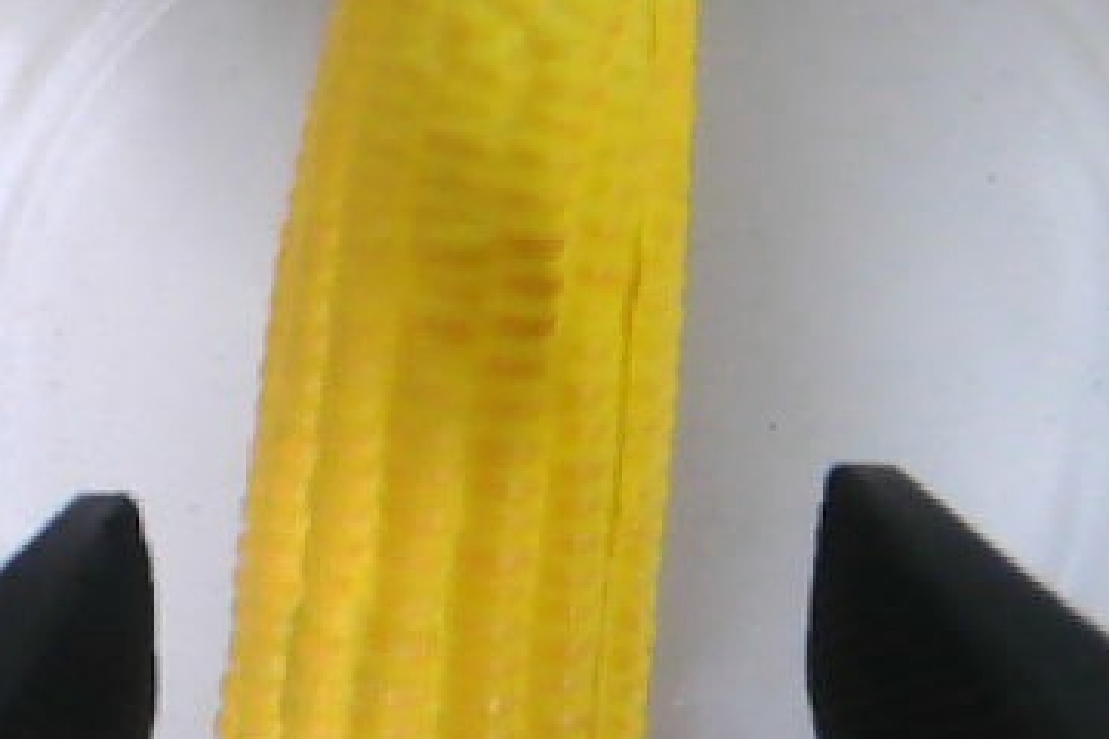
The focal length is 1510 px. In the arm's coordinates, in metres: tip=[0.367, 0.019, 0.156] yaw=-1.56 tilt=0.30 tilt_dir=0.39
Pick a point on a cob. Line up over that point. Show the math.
Cob: at (469, 377)
Spot straight below the gripper: (504, 490)
Offset right in the picture ≈ -0.003 m
Offset up in the picture ≈ 0.010 m
Picture right, in the arm's axes = (cos(yaw), sin(yaw)) = (cos(-1.56), sin(-1.56)) = (0.011, -1.000)
Picture up, in the arm's axes = (-sin(yaw), cos(yaw)) = (1.000, 0.011)
Move = offset right × picture right + offset up × picture up = -0.003 × (0.011, -1.000) + 0.010 × (1.000, 0.011) = (0.010, 0.003) m
Target = tip + move = (0.367, 0.019) + (0.010, 0.003) = (0.377, 0.022) m
Distance to move = √(0.010² + 0.003²) = 0.010 m
Lined up already (within 0.02 m)? 0.010 < 0.02, so yes
